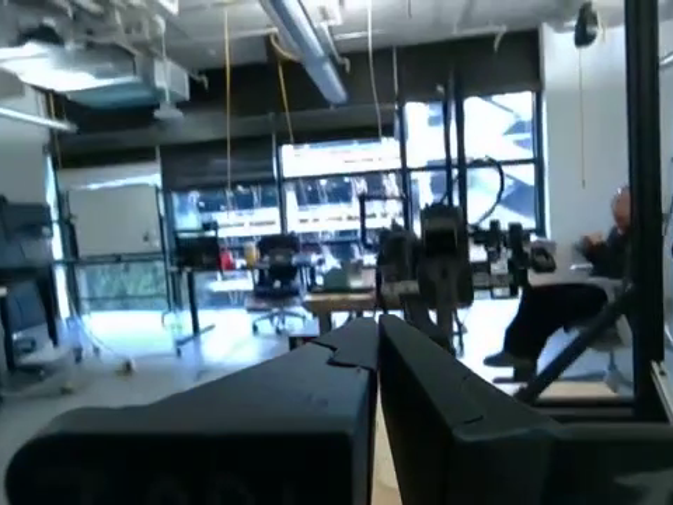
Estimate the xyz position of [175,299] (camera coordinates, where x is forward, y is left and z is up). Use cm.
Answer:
(506.0, 179.9, -52.8)

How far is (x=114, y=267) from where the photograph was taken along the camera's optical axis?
16.778 feet

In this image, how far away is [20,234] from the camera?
13.616 ft

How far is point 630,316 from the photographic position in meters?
0.77

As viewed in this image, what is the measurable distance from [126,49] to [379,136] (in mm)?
2566

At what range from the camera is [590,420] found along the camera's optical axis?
77.6 centimetres

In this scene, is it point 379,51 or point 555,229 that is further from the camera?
point 379,51

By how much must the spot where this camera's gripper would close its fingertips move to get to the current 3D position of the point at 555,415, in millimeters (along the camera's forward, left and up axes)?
(680, -375, -266)

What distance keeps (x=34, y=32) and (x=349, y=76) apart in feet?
9.21

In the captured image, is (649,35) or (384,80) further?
(384,80)

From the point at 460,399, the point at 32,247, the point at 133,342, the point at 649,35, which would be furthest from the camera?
the point at 133,342

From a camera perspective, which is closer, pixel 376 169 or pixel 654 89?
pixel 654 89

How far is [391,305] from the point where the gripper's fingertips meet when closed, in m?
0.53

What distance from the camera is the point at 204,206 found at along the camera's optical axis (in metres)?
5.01

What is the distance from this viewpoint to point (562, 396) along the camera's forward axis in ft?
2.79

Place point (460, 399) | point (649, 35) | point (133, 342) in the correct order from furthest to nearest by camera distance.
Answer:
point (133, 342), point (649, 35), point (460, 399)

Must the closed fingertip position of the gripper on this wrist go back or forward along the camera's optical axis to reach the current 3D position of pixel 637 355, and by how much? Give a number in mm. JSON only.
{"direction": "forward", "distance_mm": 664}

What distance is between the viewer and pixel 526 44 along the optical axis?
14.638 ft

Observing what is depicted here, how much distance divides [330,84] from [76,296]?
12.049ft

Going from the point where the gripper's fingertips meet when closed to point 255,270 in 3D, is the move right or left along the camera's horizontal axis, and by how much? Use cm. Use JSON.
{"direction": "left", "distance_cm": 80.4}

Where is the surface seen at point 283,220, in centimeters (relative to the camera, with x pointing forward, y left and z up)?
(485.5, 56.1, 33.5)

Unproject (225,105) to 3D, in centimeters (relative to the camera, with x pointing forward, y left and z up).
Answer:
(499.2, 122.7, 161.1)

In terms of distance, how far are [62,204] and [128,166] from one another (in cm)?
85.7

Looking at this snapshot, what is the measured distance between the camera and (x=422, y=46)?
4.65m

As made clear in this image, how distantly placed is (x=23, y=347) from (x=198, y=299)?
1688mm

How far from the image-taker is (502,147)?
4.52 m

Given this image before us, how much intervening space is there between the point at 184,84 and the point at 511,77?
3.46 metres
